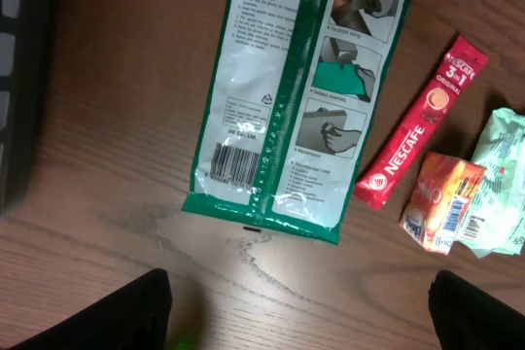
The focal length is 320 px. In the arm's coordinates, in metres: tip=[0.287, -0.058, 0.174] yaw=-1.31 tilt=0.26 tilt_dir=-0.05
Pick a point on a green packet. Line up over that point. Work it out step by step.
Green packet: pixel (523, 151)
Spot straight below the gripper: (280, 174)
Offset right in the picture ≈ 0.202 m
Offset up in the picture ≈ 0.022 m
Picture right, in the arm's axes = (cos(yaw), sin(yaw)) = (cos(-1.31), sin(-1.31)) = (0.258, -0.966)
Picture up, in the arm's axes = (-sin(yaw), cos(yaw)) = (0.966, 0.258)
Move = offset right * picture right + offset up * picture up = 0.202 * (0.258, -0.966) + 0.022 * (0.966, 0.258) = (0.073, -0.189) m
Goal = tip + move = (0.287, -0.058) + (0.073, -0.189) = (0.360, -0.247) m
Length of the move = sqrt(0.073^2 + (-0.189)^2) = 0.203 m
Lined up before moving (within 0.02 m)? 0.203 >= 0.02, so no
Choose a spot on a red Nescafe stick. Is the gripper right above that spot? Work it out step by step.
Red Nescafe stick: pixel (465, 61)
Spot straight below the gripper: (280, 174)
Offset right in the picture ≈ 0.150 m
Offset up in the picture ≈ 0.092 m
Picture right, in the arm's axes = (cos(yaw), sin(yaw)) = (cos(-1.31), sin(-1.31)) = (0.258, -0.966)
Picture up, in the arm's axes = (-sin(yaw), cos(yaw)) = (0.966, 0.258)
Move = offset right * picture right + offset up * picture up = 0.150 * (0.258, -0.966) + 0.092 * (0.966, 0.258) = (0.128, -0.121) m
Goal = tip + move = (0.287, -0.058) + (0.128, -0.121) = (0.415, -0.179) m
Length of the move = sqrt(0.128^2 + (-0.121)^2) = 0.176 m
Lined up (within 0.02 m)? 0.176 >= 0.02, so no
